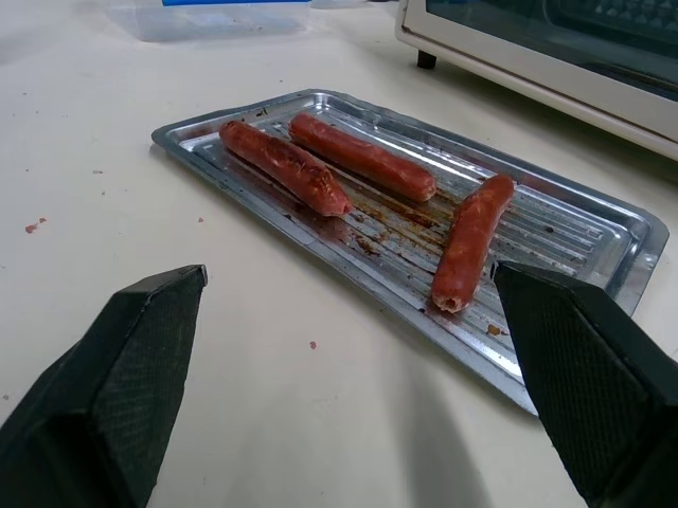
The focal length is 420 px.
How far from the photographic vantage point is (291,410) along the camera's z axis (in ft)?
0.401

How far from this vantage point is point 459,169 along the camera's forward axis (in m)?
0.249

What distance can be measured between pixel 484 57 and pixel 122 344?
0.337m

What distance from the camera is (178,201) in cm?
20.3

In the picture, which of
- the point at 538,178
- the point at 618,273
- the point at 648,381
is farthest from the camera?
the point at 538,178

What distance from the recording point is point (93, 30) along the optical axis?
16.74 inches

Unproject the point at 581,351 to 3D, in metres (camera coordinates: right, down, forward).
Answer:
(0.041, 0.016, 0.068)

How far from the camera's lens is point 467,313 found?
6.26 inches

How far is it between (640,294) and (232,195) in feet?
0.591

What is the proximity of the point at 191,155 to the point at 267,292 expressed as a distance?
0.097 m

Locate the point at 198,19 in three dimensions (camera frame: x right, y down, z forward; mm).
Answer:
(-126, -221, 389)

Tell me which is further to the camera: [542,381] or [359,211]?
[359,211]

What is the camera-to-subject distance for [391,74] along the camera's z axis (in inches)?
15.46

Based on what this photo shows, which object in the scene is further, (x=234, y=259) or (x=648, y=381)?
(x=234, y=259)

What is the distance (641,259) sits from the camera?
7.35 inches

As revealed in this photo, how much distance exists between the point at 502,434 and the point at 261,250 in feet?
0.377

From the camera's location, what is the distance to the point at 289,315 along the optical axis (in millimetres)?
151

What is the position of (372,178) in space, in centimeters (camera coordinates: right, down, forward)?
(2.1, -4.0, 22.0)

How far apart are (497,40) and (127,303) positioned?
33.3 cm

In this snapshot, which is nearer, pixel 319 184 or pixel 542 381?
pixel 542 381

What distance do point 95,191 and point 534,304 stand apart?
199mm

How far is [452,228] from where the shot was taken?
188 mm

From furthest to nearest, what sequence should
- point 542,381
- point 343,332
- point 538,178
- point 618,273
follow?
1. point 538,178
2. point 618,273
3. point 343,332
4. point 542,381
